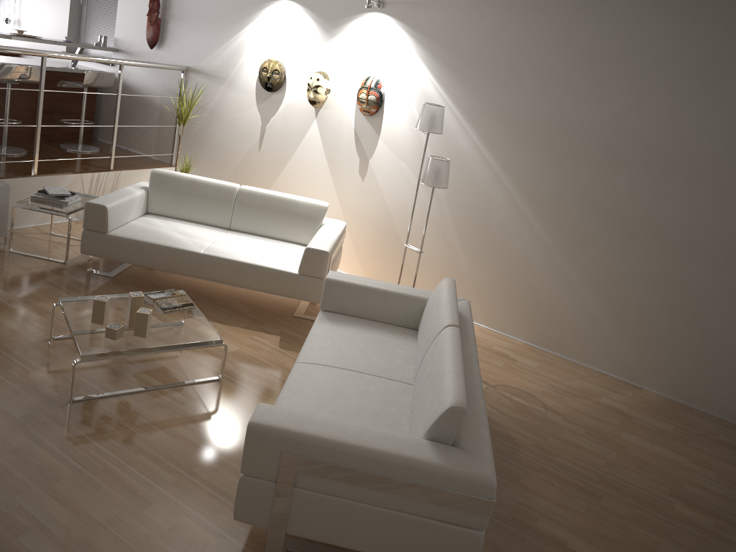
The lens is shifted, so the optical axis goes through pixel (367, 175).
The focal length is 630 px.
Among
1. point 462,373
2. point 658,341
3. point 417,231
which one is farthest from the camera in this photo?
point 417,231

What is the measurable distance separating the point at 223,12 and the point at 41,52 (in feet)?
5.67

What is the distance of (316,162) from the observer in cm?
571

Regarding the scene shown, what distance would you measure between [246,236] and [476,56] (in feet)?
7.42

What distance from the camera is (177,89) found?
6.56 meters

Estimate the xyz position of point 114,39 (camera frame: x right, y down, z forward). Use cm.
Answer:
(-282, -151, 700)

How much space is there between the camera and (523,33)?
468 centimetres

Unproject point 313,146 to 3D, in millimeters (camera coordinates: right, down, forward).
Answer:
(-500, -257, 5722)

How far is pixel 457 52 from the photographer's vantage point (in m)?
4.96

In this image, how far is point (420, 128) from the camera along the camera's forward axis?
4.48 m

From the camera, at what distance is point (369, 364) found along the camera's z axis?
318 cm

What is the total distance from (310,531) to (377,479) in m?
0.33

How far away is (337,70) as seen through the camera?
553 cm

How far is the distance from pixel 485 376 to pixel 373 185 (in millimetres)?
1914

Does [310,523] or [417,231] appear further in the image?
[417,231]

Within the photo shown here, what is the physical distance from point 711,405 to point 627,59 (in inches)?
94.2

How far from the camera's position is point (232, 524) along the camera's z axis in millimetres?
2513

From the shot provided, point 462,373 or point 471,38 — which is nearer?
point 462,373

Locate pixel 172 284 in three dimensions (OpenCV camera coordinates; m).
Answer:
(-1.47, 0.82, 4.71)

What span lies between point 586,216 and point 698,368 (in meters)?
1.23

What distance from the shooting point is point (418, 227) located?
5.23m

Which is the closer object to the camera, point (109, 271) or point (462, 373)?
point (462, 373)

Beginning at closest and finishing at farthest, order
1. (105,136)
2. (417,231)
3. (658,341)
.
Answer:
(658,341) → (417,231) → (105,136)
